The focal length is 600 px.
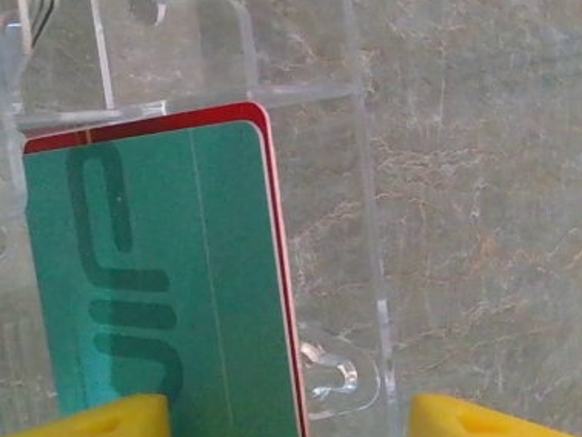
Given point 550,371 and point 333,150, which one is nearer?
point 333,150

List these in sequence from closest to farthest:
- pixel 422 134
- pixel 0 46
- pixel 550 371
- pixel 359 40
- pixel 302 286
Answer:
pixel 0 46 → pixel 302 286 → pixel 359 40 → pixel 422 134 → pixel 550 371

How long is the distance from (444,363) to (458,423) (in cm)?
24.0

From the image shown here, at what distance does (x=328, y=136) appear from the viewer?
242 millimetres

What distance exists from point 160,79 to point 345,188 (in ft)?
0.316

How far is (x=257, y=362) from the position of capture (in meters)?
0.088

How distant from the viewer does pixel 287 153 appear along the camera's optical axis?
0.738ft

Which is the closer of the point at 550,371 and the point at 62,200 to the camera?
the point at 62,200

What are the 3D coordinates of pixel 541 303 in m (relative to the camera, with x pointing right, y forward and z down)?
(0.166, 0.401, 0.057)

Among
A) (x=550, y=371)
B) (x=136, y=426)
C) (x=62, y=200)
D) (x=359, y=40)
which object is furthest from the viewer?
(x=550, y=371)

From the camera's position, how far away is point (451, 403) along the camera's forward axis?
0.087 metres

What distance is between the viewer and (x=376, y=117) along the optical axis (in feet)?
0.875

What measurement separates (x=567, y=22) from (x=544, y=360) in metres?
0.249

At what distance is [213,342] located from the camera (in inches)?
3.60

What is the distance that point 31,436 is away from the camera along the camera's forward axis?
77 mm

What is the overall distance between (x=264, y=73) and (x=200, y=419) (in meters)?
0.148

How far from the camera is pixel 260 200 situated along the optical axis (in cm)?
8.2

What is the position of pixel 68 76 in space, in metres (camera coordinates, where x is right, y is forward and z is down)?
(-0.061, 0.163, -0.039)

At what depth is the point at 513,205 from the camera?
14.56 inches

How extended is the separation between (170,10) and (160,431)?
14.0cm

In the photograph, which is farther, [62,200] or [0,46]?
[0,46]

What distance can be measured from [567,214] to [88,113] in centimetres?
37.7

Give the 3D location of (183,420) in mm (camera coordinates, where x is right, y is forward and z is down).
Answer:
(-17, 97, 32)
